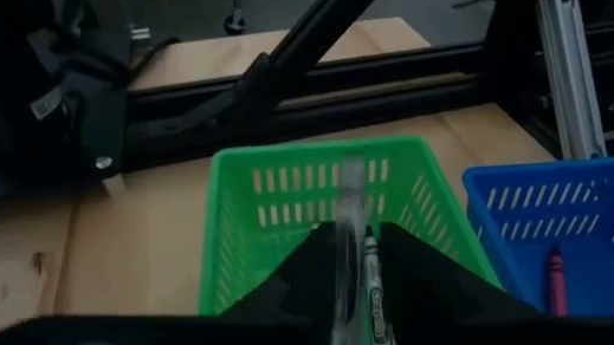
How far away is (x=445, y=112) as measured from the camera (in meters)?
0.31

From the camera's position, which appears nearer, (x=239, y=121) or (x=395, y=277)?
(x=395, y=277)

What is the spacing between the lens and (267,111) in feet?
0.86

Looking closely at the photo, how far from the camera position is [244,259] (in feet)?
0.66

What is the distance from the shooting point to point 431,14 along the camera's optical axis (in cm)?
233.9

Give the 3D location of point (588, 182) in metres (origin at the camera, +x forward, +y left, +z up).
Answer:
(0.190, -0.147, -0.005)

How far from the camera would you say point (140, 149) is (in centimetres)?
26.1

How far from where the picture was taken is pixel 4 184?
23.1cm

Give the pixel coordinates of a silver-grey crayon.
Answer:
(351, 189)

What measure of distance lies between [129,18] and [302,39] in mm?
2163

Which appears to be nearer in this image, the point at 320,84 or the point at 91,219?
the point at 91,219

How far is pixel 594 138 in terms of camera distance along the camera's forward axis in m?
0.25

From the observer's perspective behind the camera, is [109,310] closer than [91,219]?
Yes

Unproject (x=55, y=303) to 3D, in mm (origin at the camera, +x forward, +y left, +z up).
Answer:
(202, 129, -67)

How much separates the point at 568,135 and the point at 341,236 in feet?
0.79

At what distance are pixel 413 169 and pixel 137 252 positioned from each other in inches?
6.35

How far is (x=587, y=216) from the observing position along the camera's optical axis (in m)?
0.20

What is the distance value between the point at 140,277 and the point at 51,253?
2.28 inches
